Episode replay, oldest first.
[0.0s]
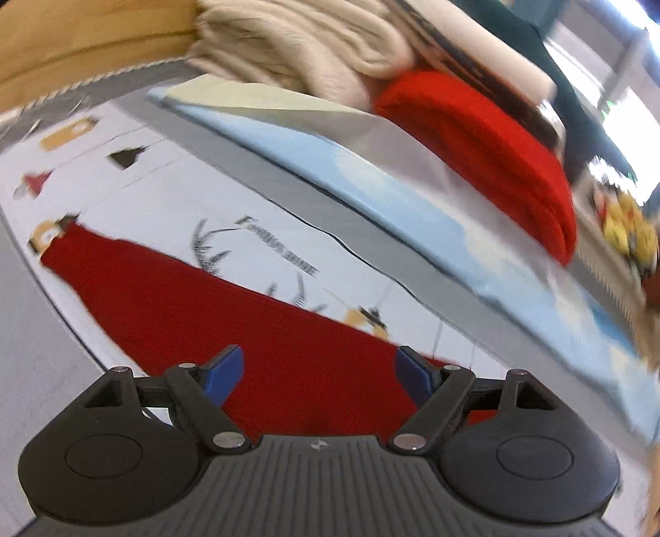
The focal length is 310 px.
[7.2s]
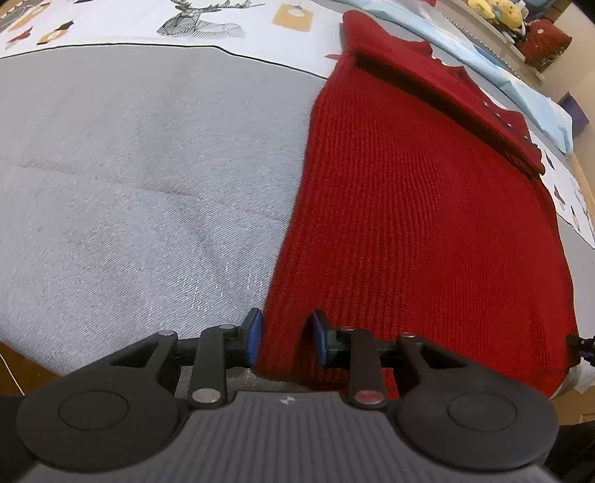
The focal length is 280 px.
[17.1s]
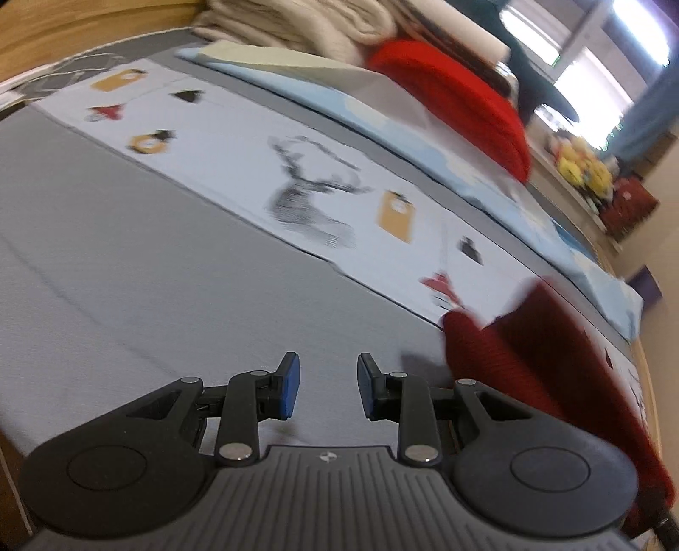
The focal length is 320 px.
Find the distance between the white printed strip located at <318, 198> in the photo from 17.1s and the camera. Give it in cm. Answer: approx. 45.3 cm
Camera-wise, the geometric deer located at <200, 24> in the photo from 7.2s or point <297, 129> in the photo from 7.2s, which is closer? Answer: point <297, 129> in the photo from 7.2s
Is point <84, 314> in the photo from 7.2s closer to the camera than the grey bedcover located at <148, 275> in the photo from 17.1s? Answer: yes
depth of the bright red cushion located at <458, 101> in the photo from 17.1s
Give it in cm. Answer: approx. 67.8 cm
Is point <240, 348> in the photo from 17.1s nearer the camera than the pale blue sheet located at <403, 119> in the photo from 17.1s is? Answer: yes
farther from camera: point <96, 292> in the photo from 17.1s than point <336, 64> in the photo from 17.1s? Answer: no
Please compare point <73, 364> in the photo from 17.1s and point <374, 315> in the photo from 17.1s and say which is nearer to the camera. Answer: point <73, 364> in the photo from 17.1s
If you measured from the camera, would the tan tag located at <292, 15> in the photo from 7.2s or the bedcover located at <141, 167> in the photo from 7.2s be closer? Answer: the bedcover
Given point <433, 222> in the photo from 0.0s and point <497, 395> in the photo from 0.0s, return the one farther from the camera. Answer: point <433, 222> in the photo from 0.0s
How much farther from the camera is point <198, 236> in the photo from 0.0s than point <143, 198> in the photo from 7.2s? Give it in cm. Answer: 17.6 cm
